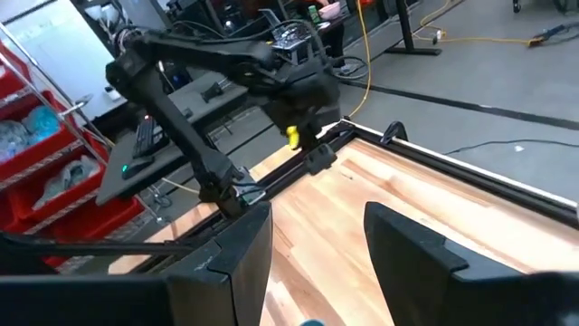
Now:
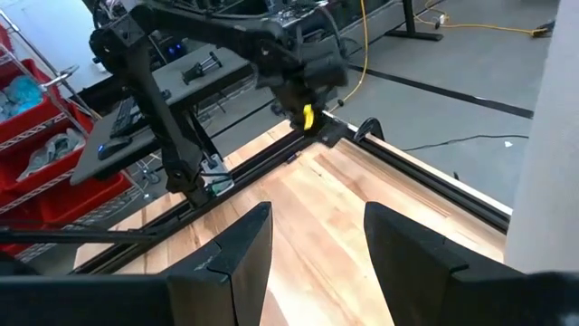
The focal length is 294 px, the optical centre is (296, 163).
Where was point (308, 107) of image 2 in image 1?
moved
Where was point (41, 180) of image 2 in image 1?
[57, 207]
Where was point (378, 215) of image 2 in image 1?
on the gripper
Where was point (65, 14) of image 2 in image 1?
[80, 48]
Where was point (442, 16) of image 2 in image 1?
[439, 32]
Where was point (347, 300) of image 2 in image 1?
hidden
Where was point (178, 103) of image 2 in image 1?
[200, 121]
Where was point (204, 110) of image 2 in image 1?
[211, 133]
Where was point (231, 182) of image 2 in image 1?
[261, 191]
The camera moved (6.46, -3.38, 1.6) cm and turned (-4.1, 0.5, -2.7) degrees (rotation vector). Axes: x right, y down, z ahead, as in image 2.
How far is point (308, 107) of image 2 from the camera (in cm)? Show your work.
In image 1: it moved, so can't triangulate
Depth by eye ≈ 52.4 cm
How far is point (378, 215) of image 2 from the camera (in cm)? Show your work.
In image 1: it moves with the camera, so can't triangulate
Depth by eye ≈ 9.0 cm
